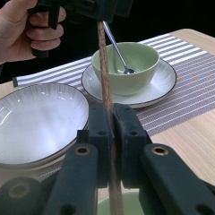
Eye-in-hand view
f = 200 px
| the metal spoon at (115,49) camera range | 40.0 cm. |
| foreground pick, the spot at pixel (87,61) vs the white saucer at (153,90) | The white saucer at (153,90). |
| the spot at pixel (80,154) distance from viewpoint | 7.1 cm. |
| more distant: the striped placemat at (210,76) or the spot at pixel (123,107) | The striped placemat at (210,76). |
| the metal spoon at (115,49) → the spot at pixel (123,107) length | 30.6 cm. |
